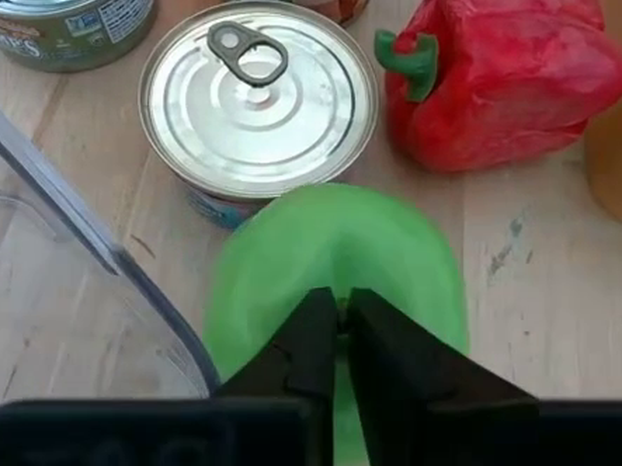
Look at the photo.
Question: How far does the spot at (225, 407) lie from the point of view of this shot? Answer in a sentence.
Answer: The depth is 0.035 m.

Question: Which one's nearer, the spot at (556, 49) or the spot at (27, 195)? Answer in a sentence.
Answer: I'd say the spot at (556, 49).

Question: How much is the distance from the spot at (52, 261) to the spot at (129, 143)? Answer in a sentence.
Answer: I get 0.060 m.

